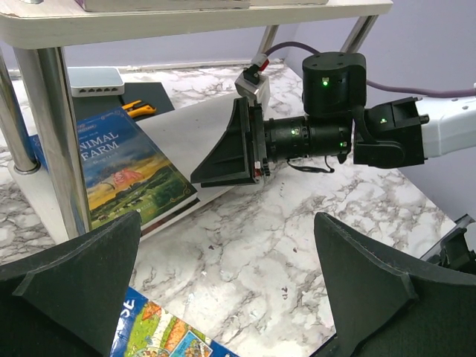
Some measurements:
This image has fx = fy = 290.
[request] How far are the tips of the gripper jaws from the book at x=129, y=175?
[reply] Roughly 304 millimetres.
